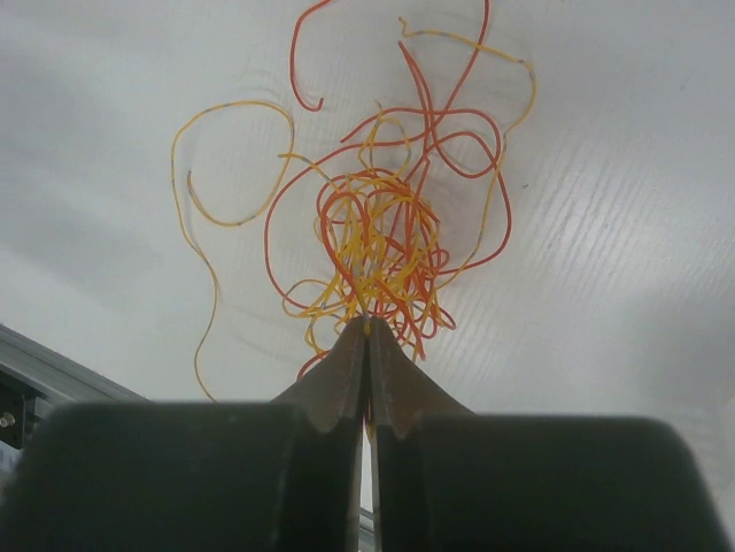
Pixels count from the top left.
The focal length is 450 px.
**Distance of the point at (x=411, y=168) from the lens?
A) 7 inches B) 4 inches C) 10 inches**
C)

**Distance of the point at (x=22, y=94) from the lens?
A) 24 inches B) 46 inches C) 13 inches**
C)

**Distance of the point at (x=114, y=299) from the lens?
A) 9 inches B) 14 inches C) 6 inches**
B)

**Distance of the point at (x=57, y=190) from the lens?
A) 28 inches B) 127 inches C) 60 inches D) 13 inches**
D)

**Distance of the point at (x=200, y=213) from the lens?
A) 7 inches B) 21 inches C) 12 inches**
C)

